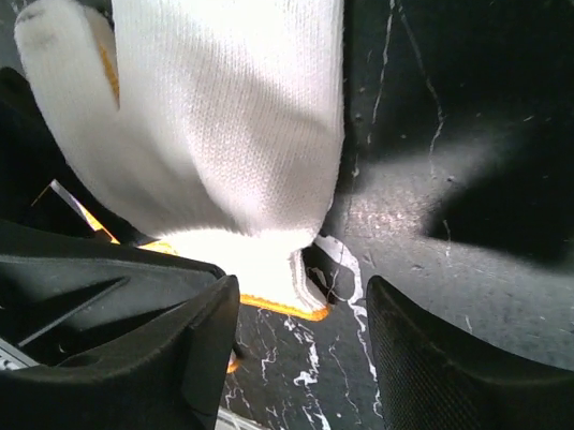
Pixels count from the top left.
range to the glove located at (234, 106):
6.1 inches.
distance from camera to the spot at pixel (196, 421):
3.5 inches.
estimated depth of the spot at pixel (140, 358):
2.9 inches.
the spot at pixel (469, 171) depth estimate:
5.2 inches.
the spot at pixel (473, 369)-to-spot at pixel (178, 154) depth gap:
4.3 inches.
